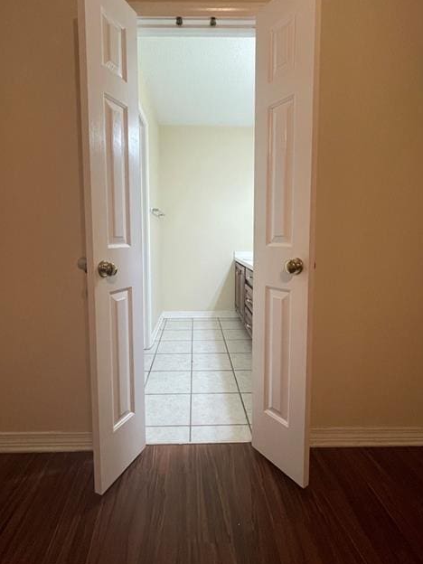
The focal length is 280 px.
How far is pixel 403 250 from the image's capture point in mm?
1471

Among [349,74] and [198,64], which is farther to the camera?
[198,64]

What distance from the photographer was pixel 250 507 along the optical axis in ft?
4.02

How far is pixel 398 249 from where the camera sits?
4.81 feet

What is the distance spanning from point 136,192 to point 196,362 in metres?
1.70

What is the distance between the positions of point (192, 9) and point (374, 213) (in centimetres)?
132

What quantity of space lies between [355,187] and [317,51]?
2.11ft

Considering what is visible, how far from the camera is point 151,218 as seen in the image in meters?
3.02

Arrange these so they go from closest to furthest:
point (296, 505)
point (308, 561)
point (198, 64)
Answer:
point (308, 561) < point (296, 505) < point (198, 64)

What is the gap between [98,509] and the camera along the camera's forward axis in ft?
3.94

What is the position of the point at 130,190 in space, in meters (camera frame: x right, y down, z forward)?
(-0.37, -0.43, 1.25)

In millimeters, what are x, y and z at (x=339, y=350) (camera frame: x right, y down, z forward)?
(655, 341, 1525)

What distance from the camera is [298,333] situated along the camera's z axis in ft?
4.01

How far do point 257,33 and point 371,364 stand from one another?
68.1 inches

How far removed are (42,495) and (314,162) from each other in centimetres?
178

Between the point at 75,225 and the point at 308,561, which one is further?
the point at 75,225

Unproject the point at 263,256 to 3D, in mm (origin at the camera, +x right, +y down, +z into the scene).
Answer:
(244, -131, 1353)

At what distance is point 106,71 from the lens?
1.04 metres

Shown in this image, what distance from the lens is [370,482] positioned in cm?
138

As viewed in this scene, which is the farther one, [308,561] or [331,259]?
[331,259]

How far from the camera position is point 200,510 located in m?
1.21

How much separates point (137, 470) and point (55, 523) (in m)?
0.36

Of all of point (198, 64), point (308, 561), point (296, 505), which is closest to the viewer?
point (308, 561)
